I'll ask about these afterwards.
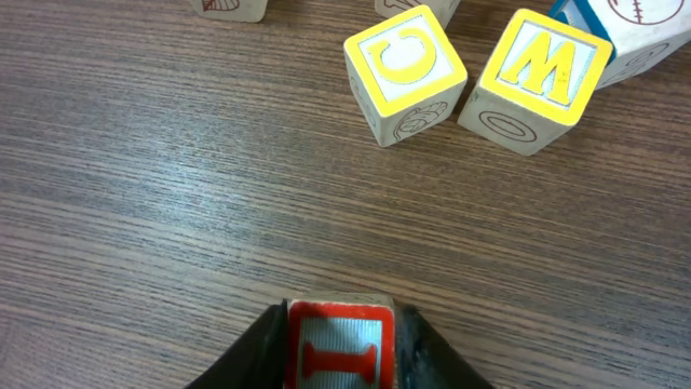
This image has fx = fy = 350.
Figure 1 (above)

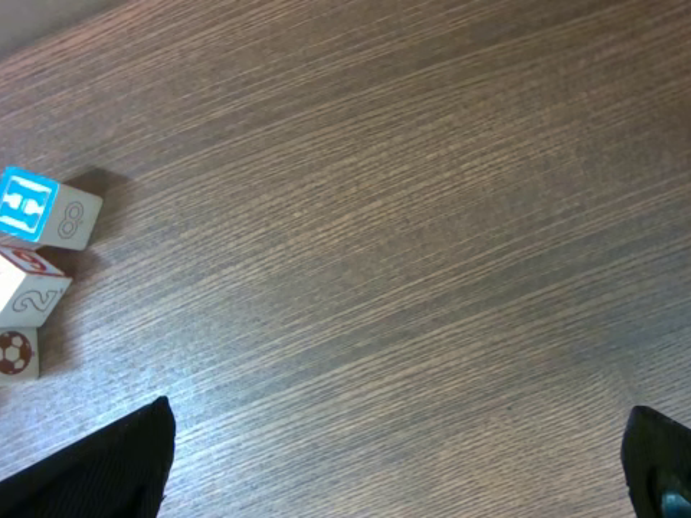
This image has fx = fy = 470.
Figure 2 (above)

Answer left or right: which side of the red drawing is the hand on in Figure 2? Right.
